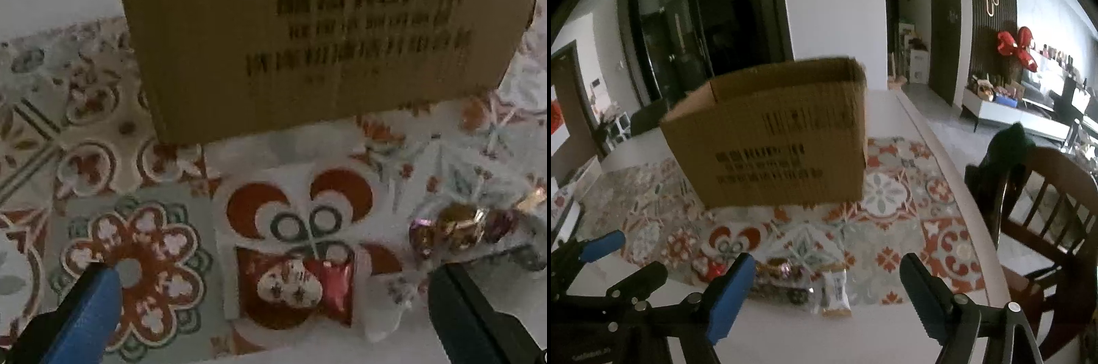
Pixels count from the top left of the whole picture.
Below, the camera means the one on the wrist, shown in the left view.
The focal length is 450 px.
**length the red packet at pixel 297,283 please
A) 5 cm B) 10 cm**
A)

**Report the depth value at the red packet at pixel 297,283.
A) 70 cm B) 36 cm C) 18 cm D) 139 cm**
C)

